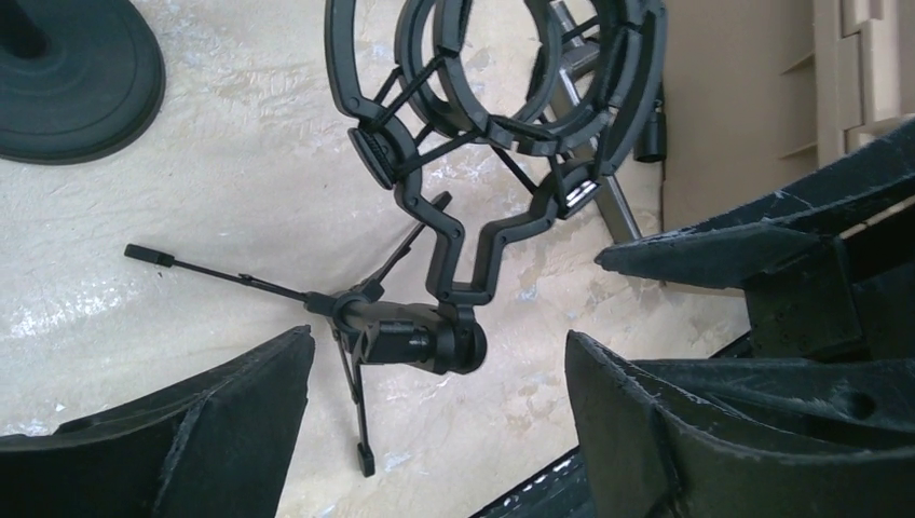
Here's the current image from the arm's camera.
Prompt: What's the distance from the claw tips to the black round-base stand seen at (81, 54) (centimetres)? A rough figure will do.
Response: around 25 cm

